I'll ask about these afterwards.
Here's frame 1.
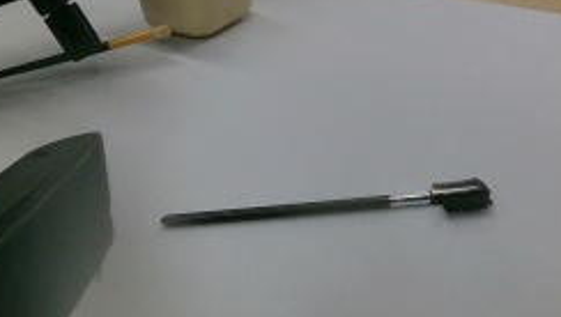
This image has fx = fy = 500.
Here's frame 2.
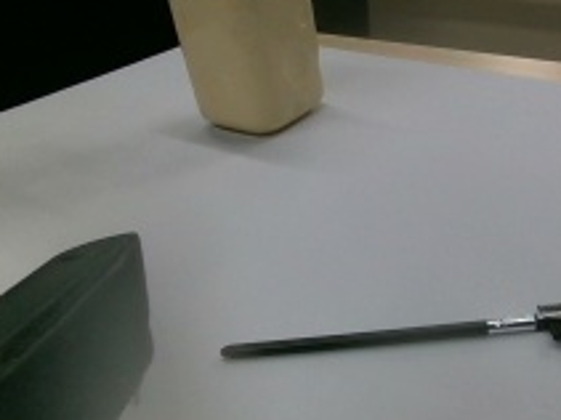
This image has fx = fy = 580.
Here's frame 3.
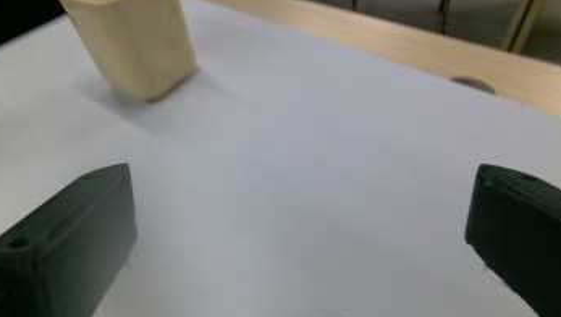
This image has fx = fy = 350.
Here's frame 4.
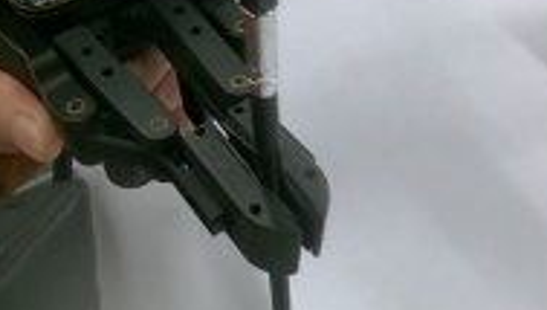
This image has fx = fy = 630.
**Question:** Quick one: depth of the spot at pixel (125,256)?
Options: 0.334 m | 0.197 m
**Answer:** 0.334 m

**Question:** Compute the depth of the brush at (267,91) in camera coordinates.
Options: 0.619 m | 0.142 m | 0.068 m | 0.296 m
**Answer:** 0.142 m

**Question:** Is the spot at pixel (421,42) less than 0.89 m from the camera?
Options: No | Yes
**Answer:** Yes

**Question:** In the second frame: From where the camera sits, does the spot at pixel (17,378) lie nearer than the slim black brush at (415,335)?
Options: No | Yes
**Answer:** Yes

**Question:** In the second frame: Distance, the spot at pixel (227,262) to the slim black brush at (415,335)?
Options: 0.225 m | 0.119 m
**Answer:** 0.119 m

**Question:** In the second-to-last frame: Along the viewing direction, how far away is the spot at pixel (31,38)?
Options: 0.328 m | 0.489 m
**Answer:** 0.489 m

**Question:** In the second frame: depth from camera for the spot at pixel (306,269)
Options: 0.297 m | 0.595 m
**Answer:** 0.297 m

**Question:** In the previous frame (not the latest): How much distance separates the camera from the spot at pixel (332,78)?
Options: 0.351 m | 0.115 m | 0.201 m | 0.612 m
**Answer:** 0.351 m

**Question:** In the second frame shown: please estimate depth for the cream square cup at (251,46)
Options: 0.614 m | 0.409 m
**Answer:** 0.409 m

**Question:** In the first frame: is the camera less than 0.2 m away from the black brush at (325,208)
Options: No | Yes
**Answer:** No

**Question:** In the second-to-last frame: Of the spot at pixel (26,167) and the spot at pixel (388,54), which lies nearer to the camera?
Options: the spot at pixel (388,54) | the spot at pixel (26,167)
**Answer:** the spot at pixel (26,167)

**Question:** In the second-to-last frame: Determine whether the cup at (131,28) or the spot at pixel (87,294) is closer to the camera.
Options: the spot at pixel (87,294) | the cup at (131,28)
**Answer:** the spot at pixel (87,294)

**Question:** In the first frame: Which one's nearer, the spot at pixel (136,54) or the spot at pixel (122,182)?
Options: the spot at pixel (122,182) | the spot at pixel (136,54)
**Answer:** the spot at pixel (122,182)

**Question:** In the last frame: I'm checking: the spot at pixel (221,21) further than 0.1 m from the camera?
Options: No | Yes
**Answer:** Yes

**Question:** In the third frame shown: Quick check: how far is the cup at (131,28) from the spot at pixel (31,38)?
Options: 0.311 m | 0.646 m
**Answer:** 0.311 m

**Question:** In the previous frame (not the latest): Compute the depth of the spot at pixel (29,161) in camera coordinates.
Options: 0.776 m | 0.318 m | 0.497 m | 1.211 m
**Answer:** 0.318 m

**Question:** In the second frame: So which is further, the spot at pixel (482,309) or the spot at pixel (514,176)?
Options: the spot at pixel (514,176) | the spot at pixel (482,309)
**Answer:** the spot at pixel (514,176)

